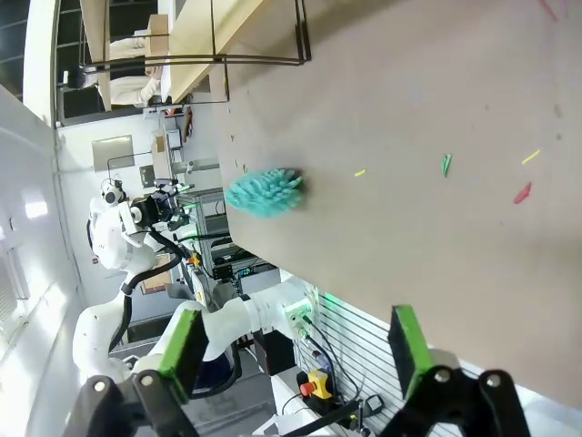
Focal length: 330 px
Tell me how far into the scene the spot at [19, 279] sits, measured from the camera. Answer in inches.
I'd estimate 100.2 inches.
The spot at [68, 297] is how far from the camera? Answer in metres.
It's roughly 4.101 metres from the lens.
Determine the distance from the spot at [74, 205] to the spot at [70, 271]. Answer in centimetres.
About 134.0 centimetres, straight-line.
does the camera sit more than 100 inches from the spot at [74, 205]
Yes
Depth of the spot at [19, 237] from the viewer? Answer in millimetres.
2856 millimetres, roughly.
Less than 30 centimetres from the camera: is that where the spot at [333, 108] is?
No
